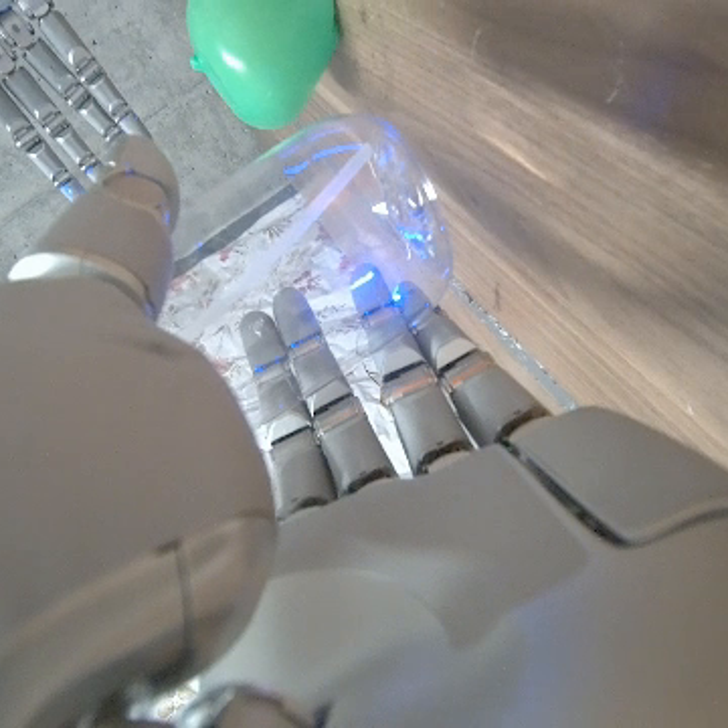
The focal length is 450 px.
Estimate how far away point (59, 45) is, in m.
0.316
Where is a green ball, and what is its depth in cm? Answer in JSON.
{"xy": [263, 49], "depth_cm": 22.2}
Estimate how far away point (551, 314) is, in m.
0.214
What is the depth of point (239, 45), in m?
0.219
